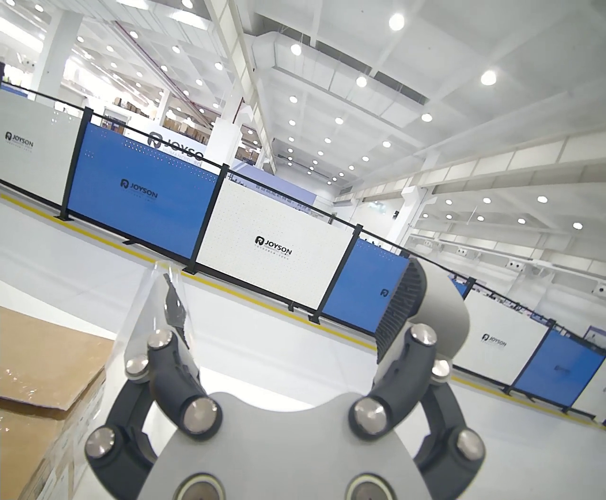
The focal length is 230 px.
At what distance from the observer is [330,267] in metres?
2.158

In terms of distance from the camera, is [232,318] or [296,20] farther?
[296,20]

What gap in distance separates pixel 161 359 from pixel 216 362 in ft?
4.788

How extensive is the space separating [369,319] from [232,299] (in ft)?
4.921

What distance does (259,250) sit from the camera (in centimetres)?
202.1

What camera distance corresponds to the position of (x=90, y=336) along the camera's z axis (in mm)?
267

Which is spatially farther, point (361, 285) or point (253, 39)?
point (253, 39)

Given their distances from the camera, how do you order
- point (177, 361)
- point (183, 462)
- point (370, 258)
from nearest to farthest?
point (183, 462) < point (177, 361) < point (370, 258)

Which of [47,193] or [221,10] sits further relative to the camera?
[221,10]

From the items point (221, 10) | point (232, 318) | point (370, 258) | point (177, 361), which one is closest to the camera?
point (177, 361)

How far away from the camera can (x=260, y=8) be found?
3.820m

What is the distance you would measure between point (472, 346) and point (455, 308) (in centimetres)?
334.5

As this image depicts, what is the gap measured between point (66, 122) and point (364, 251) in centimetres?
302.6

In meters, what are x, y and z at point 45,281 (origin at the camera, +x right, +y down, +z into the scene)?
(-1.577, 0.174, 1.353)

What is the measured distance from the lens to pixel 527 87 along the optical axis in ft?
10.651

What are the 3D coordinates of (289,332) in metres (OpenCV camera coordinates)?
(-0.064, 0.682, 1.952)

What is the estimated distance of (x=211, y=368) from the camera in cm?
128.2

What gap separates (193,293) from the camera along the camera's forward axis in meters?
1.914

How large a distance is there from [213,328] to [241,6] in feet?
18.209

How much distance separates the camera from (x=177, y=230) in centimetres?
195.7

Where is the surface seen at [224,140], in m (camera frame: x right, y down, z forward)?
(-1.540, -2.340, 4.719)

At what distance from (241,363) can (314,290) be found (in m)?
0.957

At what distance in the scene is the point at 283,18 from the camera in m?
3.886
